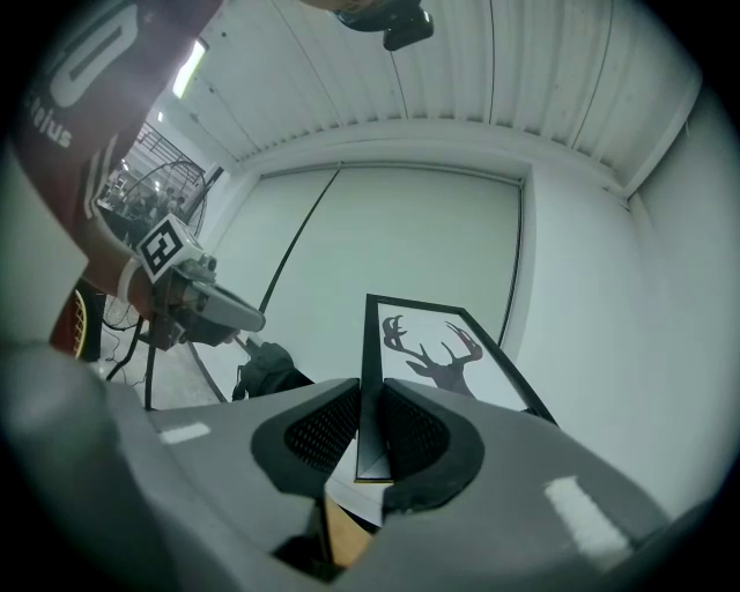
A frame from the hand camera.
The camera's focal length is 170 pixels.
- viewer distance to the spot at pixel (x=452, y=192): 4.1 feet
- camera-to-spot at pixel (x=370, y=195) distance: 4.9 feet
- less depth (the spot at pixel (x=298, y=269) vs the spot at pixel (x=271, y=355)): the spot at pixel (x=271, y=355)
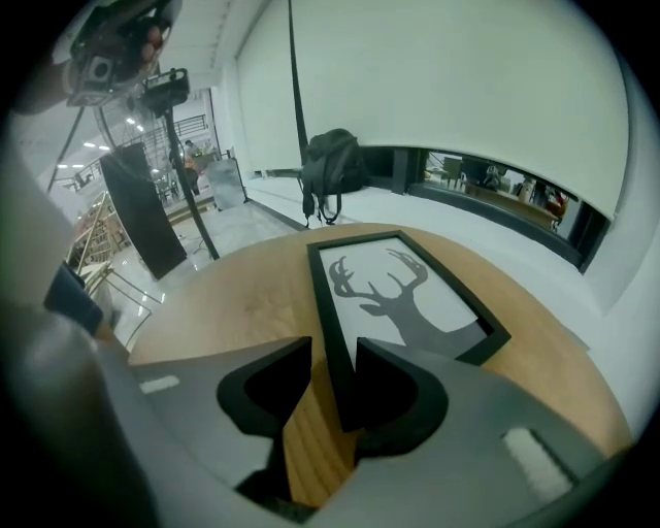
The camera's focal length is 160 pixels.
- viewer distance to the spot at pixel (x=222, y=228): 5.7 feet
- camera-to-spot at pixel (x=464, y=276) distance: 0.5 feet
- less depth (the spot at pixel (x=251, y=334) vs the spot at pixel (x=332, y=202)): the spot at pixel (x=251, y=334)
